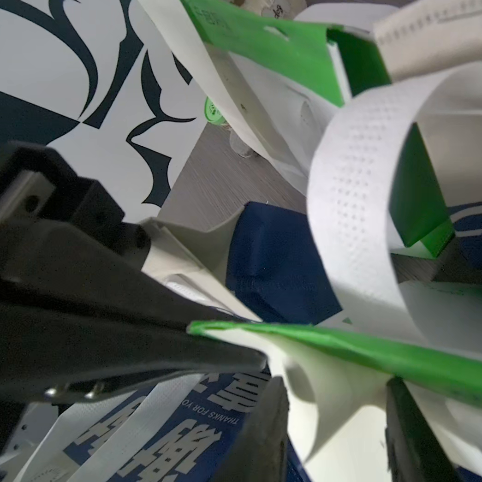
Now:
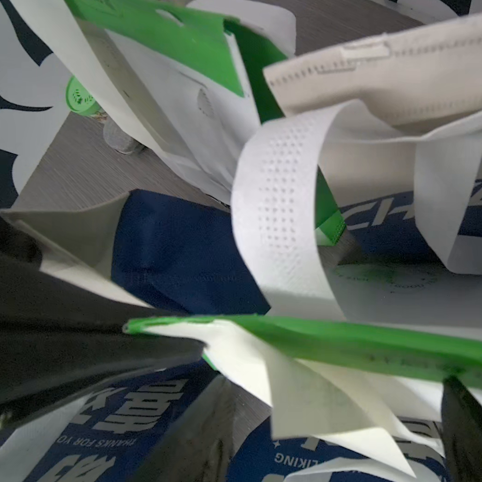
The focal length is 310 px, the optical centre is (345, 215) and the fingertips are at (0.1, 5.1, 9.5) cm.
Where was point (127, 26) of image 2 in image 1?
[242, 46]
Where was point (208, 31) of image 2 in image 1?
[311, 43]
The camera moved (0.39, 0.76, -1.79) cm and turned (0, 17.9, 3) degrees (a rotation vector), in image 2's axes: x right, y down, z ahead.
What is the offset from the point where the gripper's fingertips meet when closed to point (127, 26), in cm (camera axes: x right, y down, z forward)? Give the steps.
Match in image 1: (242, 46)
Lens distortion: small
With the camera's turn undone = (242, 46) rotated by (0, -17.9, -3) degrees = (106, 25)
Disparity in x = 106 - 127 = -21 px
Pixels from centre = 106 - 345 = -239 px
Depth = (focal length × move right - pixels from centre × move ahead) / disparity = (310 × 0.39 - (-239) × (-1.79)) / (-21) = (120.9 - 427.81) / (-21) = -306.91 / (-21) = 14.6 cm
Right of the camera ≈ -10.2 cm
Down from the camera ≈ -8.3 cm
Offset = (right, down, depth) - fingertips = (-10.2, -8.3, 14.6) - (0.1, 5.1, 9.5) = (-10.3, -13.4, 5.1) cm
Between the fingers? no
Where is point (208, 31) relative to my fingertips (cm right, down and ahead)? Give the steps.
Match in image 1: (311, 43)
Lens distortion: small, but non-square pixels can throw off triangulation
Estimated depth ≈ 12.6 cm
Right of the camera ≈ -5.6 cm
Down from the camera ≈ -7.0 cm
Offset = (right, down, depth) - fingertips = (-5.6, -7.0, 12.6) - (0.1, 5.1, 9.5) = (-5.7, -12.1, 3.1) cm
Between the fingers? no
